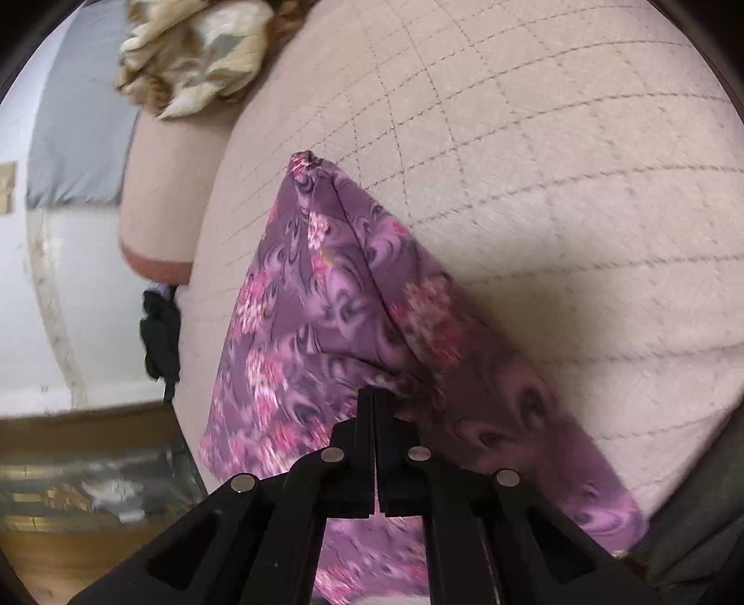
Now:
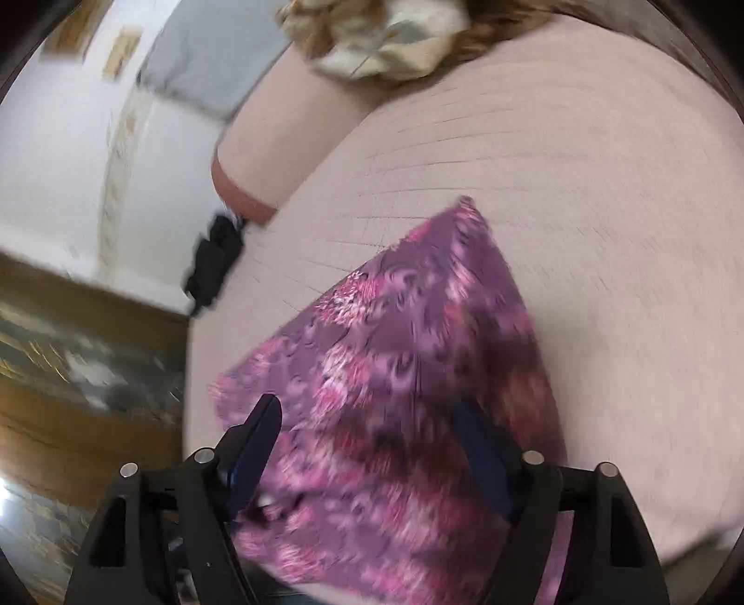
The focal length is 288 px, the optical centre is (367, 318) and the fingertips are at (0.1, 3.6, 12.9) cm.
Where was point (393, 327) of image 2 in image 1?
[285, 309]
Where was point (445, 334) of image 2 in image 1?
[321, 288]
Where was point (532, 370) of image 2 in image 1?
[424, 274]
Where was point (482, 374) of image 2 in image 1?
[377, 308]
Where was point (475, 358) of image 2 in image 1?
[360, 295]
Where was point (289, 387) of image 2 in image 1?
[243, 416]
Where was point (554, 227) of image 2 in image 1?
[398, 127]
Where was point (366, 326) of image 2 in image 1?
[266, 321]
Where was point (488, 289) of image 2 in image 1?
[353, 222]
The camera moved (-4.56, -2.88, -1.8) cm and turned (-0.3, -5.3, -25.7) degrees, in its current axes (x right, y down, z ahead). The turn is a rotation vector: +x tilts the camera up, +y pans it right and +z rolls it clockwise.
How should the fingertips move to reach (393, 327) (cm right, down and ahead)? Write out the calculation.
Match in image 1: (285, 309)
Lens distortion: small
With the camera's turn undone = (285, 309) rotated by (0.3, 5.3, 25.7) degrees = (324, 280)
Parallax in x = 324 − 393 = -69 px
Pixels from centre = 324 − 367 = -43 px
Depth = (focal length × move right − pixels from centre × move ahead) / parallax = (288 × (-4.56) − (-43) × (-1.8)) / (-69) = (-1313.28 − 77.4) / (-69) = -1390.68 / (-69) = 20.2 cm
Right of the camera = (x − centre x) × depth / focal length = (393 − 367) × 20.2 / 288 = 1.8 cm
Down from the camera = (y − centre y) × depth / focal length = (327 − 318) × 20.2 / 288 = 0.6 cm
From the fingertips = (right, down, depth) − fingertips = (1.8, 0.6, 20.2) − (0.1, 3.6, 12.9) = (1.7, -3.0, 7.3) cm
Between the fingers? no
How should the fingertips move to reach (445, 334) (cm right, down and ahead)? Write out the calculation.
Match in image 1: (321, 288)
Lens distortion: small
With the camera's turn undone = (321, 288) rotated by (0.3, 5.3, 25.7) degrees = (365, 276)
Parallax in x = 365 − 445 = -80 px
Pixels from centre = 365 − 367 = -2 px
Depth = (focal length × move right − pixels from centre × move ahead) / parallax = (288 × (-4.56) − (-2) × (-1.8)) / (-80) = (-1313.28 − 3.6) / (-80) = -1316.88 / (-80) = 16.5 cm
Right of the camera = (x − centre x) × depth / focal length = (445 − 367) × 16.5 / 288 = 4.5 cm
Down from the camera = (y − centre y) × depth / focal length = (334 − 318) × 16.5 / 288 = 0.9 cm
From the fingertips = (right, down, depth) − fingertips = (4.5, 0.9, 16.5) − (0.1, 3.6, 12.9) = (4.4, -2.7, 3.6) cm
Between the fingers? no
